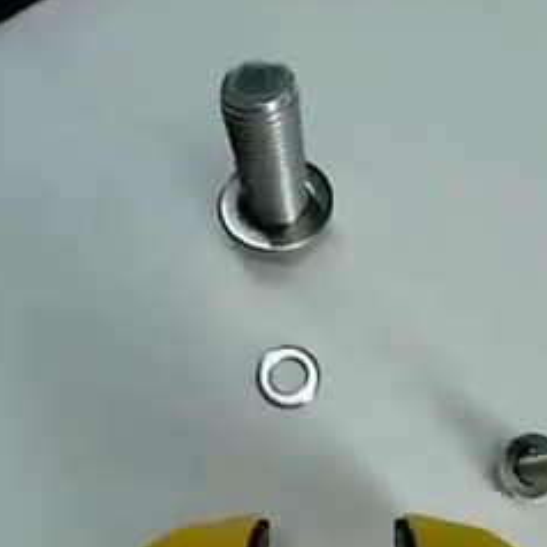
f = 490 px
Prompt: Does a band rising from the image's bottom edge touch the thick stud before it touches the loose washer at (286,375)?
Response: No.

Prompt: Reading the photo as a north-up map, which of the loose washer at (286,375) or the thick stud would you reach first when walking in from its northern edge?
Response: The thick stud.

